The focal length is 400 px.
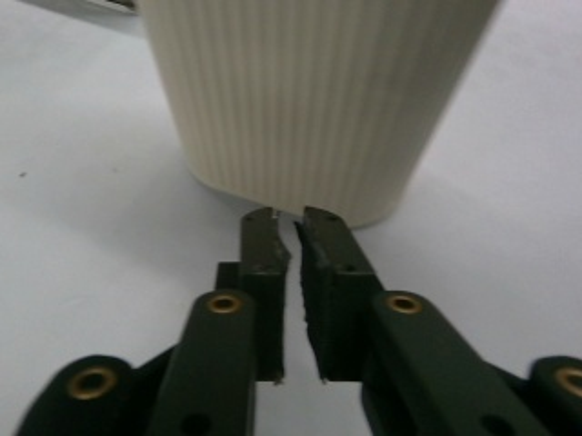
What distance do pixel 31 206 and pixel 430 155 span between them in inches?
7.09

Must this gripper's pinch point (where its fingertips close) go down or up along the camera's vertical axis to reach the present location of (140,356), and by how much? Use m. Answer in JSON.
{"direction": "down", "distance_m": 0.041}

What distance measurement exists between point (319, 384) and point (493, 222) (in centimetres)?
9.7

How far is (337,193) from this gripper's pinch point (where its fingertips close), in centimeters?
4.3

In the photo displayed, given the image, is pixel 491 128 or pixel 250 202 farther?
pixel 491 128

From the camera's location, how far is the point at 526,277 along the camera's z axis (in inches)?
6.19

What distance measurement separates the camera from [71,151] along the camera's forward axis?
0.590ft

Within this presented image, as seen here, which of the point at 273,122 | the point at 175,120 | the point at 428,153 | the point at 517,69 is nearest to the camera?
the point at 273,122

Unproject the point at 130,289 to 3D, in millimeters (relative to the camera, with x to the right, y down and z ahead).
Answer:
(-63, 28, 148)

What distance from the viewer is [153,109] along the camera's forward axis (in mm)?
194

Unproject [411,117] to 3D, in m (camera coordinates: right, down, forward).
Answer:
(0.035, -0.029, 0.119)

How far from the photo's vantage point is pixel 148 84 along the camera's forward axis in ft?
0.67

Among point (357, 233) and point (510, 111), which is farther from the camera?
point (510, 111)

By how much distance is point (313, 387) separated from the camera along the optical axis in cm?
13.5

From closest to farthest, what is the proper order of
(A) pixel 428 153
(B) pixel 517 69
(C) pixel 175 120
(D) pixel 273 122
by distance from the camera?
(D) pixel 273 122 < (C) pixel 175 120 < (A) pixel 428 153 < (B) pixel 517 69

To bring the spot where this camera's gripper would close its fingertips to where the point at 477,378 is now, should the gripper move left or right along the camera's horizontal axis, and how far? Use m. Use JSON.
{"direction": "right", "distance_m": 0.028}

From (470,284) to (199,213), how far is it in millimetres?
110

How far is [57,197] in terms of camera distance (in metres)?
0.17

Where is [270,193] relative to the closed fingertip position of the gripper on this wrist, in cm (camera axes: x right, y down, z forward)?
(-0.7, -1.8, 4.5)

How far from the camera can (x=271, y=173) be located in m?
0.15

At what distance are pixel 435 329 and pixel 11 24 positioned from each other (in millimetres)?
289

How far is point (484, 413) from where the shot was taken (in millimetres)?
52

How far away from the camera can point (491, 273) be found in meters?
0.16

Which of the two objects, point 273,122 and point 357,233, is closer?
point 273,122

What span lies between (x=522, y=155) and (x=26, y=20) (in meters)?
0.29

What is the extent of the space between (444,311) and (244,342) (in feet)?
0.36

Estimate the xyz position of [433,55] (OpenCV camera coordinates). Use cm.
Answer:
(3.5, -4.1, 10.2)
